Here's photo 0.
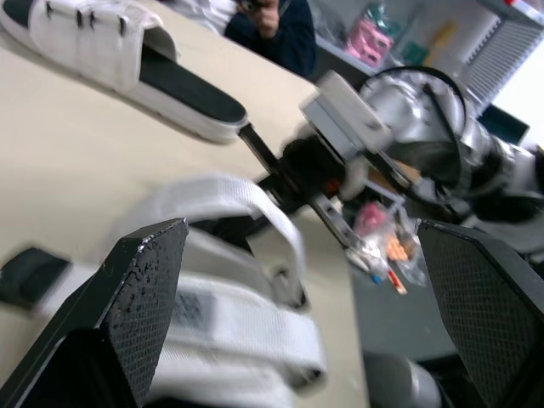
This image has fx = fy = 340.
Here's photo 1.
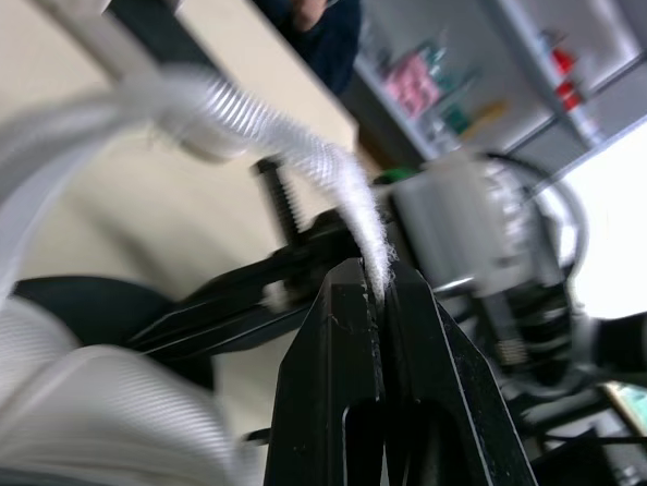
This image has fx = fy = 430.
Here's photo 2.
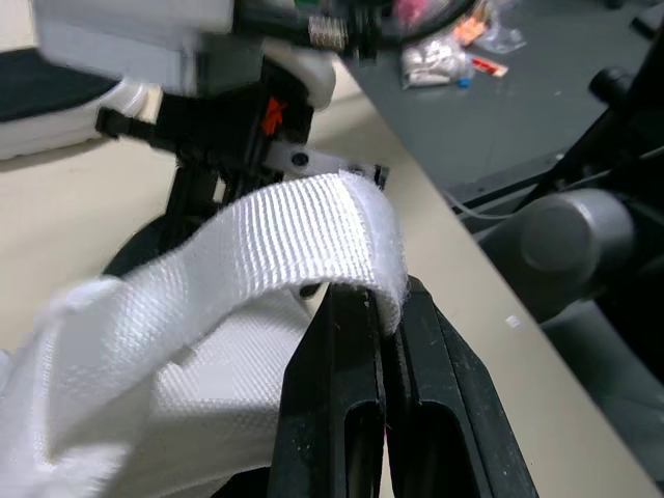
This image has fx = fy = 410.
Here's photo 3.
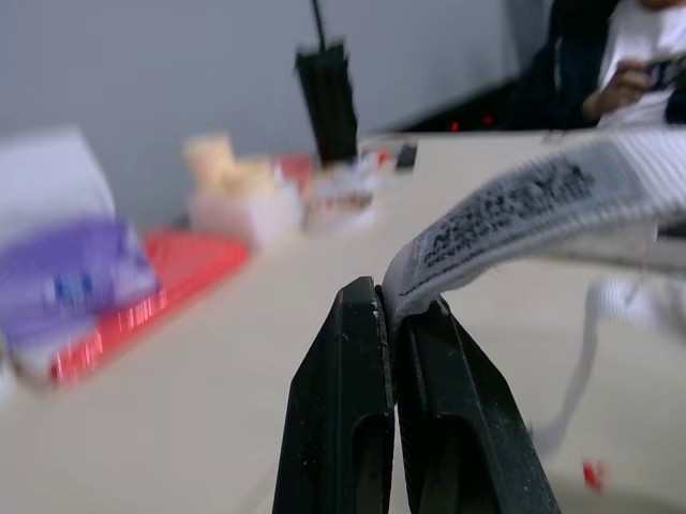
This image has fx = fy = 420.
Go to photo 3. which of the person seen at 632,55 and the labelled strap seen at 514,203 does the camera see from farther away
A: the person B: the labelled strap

A

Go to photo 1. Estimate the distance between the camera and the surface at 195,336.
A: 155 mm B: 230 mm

A

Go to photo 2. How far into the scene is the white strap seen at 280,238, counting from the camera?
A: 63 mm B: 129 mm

A

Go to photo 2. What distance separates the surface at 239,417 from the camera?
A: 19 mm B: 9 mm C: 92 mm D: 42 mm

C

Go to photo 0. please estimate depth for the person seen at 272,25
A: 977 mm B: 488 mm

A

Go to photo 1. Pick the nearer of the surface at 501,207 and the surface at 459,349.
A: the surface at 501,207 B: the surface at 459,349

B

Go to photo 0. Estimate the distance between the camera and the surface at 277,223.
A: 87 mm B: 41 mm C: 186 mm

C

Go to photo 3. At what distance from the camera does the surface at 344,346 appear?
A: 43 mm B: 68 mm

B

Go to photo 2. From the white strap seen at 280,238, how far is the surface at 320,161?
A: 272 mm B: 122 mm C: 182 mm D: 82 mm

D

